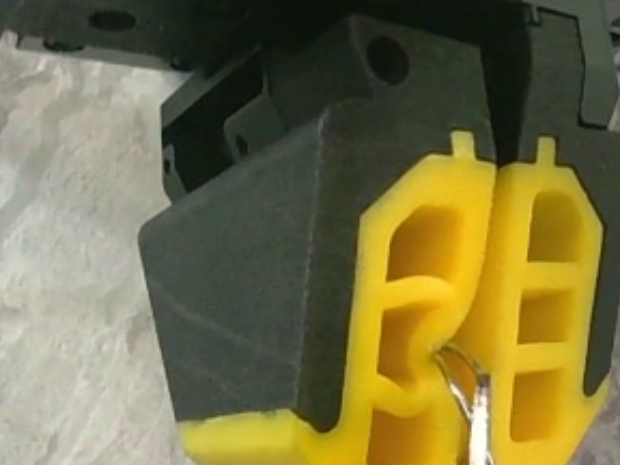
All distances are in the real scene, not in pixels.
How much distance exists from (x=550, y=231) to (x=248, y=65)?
49 mm

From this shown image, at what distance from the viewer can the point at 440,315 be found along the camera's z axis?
0.346 feet

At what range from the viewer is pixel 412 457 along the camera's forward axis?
0.107m

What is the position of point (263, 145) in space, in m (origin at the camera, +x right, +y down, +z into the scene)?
(-0.006, -0.012, 0.119)

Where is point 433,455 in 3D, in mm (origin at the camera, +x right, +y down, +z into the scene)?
(16, 28, 106)

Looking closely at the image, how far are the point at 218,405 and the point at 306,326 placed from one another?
0.025 metres

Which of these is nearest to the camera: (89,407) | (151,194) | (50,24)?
(50,24)

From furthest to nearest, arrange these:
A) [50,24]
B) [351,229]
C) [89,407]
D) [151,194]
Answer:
1. [151,194]
2. [89,407]
3. [50,24]
4. [351,229]

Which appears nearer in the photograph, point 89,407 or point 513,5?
point 513,5

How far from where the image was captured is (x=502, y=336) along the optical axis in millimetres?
110

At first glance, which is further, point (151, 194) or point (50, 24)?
point (151, 194)

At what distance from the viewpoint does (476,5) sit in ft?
0.351

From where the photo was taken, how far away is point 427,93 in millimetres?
102

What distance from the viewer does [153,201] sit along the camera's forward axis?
0.543m

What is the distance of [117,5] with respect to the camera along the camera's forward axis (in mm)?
107

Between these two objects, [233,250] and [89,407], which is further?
[89,407]

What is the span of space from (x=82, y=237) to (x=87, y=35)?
40.2cm

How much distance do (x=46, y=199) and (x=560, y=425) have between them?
1.428 ft

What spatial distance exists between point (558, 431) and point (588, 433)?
22.09 inches

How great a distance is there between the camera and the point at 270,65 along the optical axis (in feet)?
0.377

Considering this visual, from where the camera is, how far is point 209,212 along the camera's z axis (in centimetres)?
11.8

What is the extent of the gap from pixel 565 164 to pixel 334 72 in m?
0.035

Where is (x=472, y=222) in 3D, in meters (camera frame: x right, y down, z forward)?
(0.021, -0.001, 0.105)
